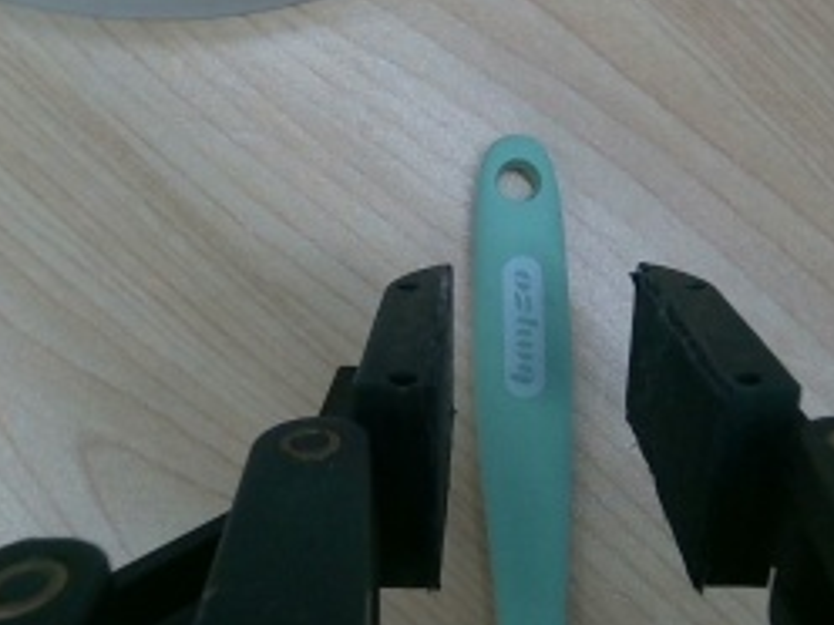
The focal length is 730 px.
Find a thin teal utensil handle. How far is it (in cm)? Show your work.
Position in the image: (522, 270)
Endpoints: (475, 409), (570, 409)
Apparent size = 570 - 475 = 95 px
Actual size ≈ 1.7 cm
Distance from the camera = focal length * actual size / apparent size = 730 * 1.7 / 95 = 13.1 cm
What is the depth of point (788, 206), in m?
0.14
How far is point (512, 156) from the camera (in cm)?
13.3
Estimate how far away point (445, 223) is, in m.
0.14
